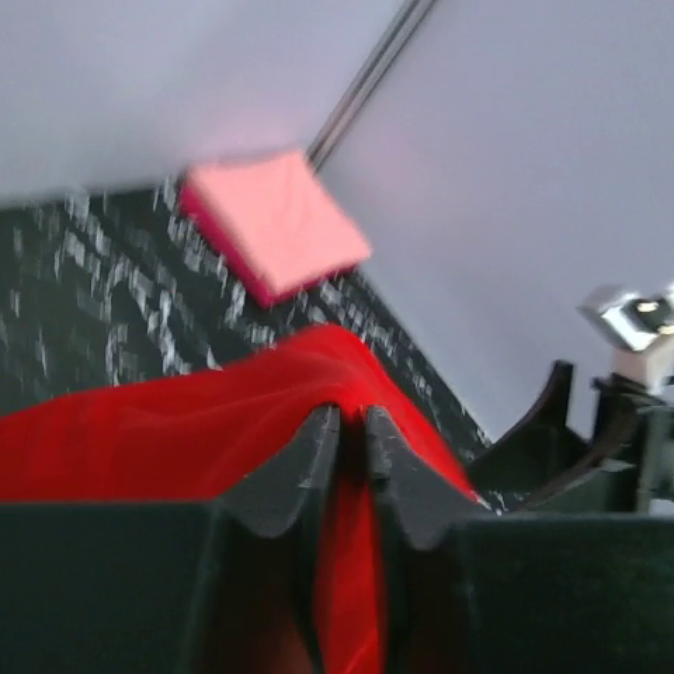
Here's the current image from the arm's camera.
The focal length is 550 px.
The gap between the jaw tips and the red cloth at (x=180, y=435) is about 0.046 m.
